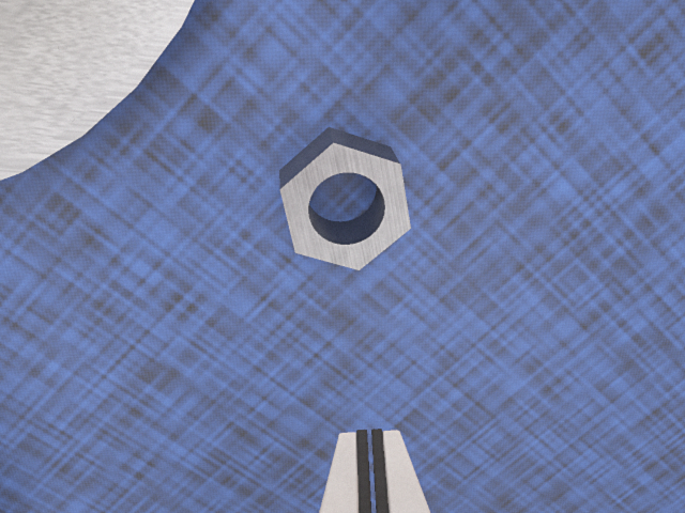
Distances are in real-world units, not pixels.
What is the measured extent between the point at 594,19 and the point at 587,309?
0.109m

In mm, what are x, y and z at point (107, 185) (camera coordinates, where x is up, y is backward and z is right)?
(24, -224, -78)

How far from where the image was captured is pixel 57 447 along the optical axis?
266 millimetres

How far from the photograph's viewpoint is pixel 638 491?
30.7 centimetres

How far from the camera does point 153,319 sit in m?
0.246

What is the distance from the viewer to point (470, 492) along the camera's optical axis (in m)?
0.297

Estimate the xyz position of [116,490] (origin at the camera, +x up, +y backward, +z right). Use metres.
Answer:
(-0.097, -0.278, -0.094)

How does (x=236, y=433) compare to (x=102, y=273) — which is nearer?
(x=102, y=273)

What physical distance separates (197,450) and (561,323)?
0.155m

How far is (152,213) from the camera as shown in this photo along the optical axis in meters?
0.229

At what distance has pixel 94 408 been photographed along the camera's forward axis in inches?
10.24

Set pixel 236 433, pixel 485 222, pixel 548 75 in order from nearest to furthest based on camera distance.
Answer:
pixel 548 75
pixel 485 222
pixel 236 433

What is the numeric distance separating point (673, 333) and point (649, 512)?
0.098m

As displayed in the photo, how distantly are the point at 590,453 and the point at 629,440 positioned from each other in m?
0.018

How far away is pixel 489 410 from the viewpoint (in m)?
0.279

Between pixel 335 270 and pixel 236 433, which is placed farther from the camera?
pixel 236 433

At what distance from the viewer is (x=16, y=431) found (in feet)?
0.857
